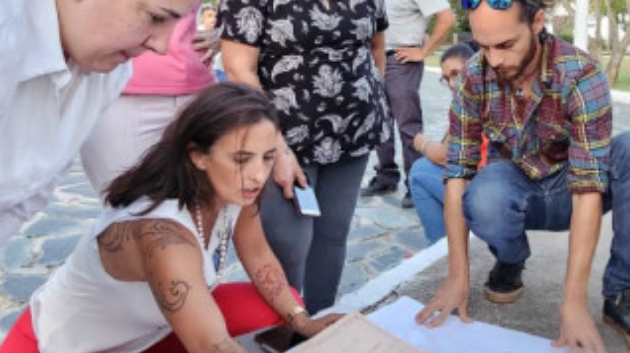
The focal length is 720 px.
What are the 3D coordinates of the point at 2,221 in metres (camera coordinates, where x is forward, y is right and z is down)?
(1.60, -0.61, 0.08)

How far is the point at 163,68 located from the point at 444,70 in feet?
5.02

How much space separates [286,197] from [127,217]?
1.98ft

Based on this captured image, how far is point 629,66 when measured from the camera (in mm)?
20128

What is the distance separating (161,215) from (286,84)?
74 centimetres

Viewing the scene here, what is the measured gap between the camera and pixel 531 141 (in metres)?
2.31

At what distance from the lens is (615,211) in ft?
6.99

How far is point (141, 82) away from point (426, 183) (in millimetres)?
1167

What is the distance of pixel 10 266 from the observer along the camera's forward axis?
3841 mm

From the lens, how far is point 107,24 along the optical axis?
4.63 feet

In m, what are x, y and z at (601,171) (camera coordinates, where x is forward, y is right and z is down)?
(1.98, 0.82, -0.01)

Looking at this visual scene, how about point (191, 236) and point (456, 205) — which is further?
point (456, 205)

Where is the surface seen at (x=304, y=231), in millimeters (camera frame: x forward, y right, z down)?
(2373, -23, 170)

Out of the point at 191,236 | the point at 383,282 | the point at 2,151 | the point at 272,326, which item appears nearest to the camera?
the point at 2,151

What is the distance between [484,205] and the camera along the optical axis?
2.26 meters

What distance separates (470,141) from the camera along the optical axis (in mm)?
2342

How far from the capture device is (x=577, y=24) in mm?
7392

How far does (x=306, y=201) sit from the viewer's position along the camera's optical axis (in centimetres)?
226

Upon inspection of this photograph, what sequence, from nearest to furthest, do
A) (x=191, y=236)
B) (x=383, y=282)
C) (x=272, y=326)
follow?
(x=191, y=236)
(x=272, y=326)
(x=383, y=282)

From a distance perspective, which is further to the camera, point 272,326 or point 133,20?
point 272,326

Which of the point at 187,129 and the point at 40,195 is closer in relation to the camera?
the point at 40,195

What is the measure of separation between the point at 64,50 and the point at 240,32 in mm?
910

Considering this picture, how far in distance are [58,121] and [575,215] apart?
1.35m
